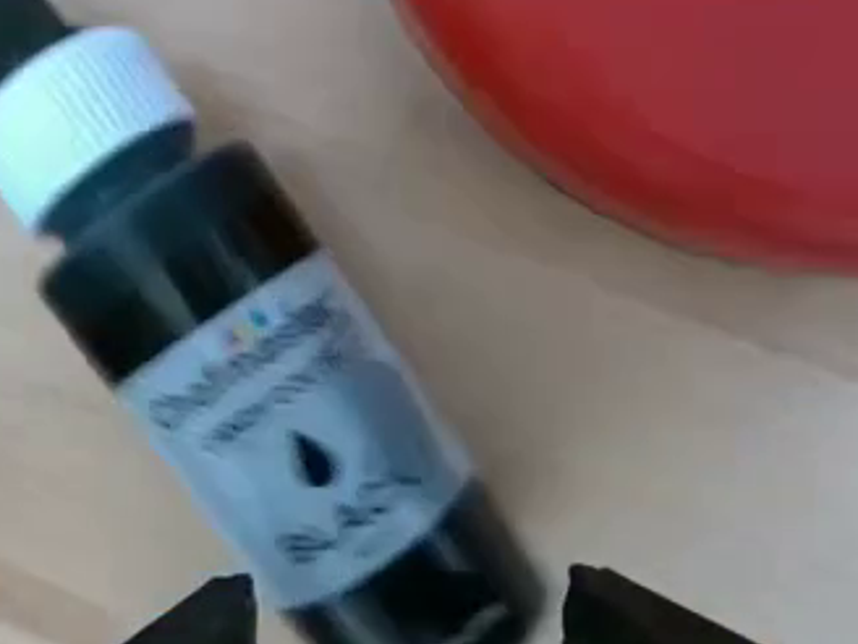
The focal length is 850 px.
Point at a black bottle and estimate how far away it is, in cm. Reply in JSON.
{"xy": [265, 462], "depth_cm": 10.1}
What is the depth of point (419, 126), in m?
0.117
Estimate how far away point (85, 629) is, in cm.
15.2
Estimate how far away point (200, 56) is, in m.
0.118
